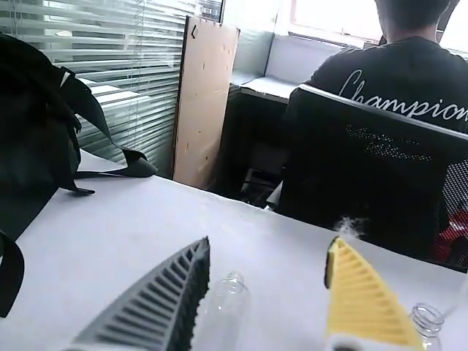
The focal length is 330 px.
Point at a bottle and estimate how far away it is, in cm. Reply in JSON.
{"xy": [223, 316], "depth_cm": 31.7}
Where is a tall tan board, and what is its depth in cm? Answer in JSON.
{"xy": [210, 42], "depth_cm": 108.5}
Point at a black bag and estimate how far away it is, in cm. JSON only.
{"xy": [42, 95], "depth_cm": 43.9}
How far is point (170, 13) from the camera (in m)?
0.875
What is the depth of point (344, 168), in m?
0.570
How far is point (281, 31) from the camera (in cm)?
191.5
